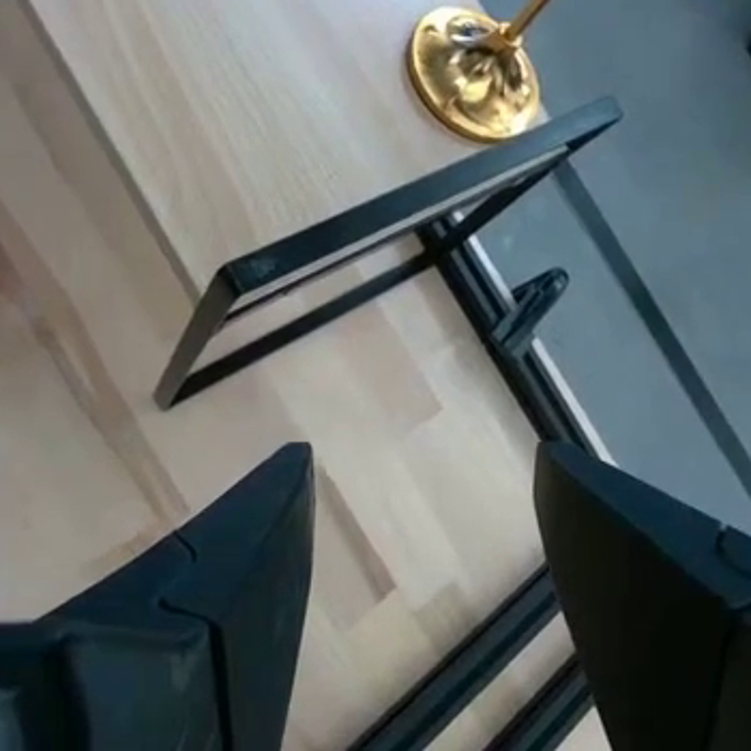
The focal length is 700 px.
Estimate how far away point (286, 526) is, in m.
0.08
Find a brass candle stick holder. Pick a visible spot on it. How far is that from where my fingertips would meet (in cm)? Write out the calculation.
Where the fingertips would meet: pixel (441, 478), depth ≈ 10.9 cm
Brass candle stick holder: pixel (470, 67), depth ≈ 30.3 cm
Forward = object depth - fingertip depth = 30.3 - 10.9 = 19.4 cm
Right of the fingertips ≈ 3.2 cm
Down from the fingertips ≈ -14.5 cm
Straight-line distance = √(forward² + right² + down²) = √(19.4² + 3.2² + (-14.5)²) = 24.4 cm
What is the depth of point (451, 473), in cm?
42.6
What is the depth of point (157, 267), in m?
0.39
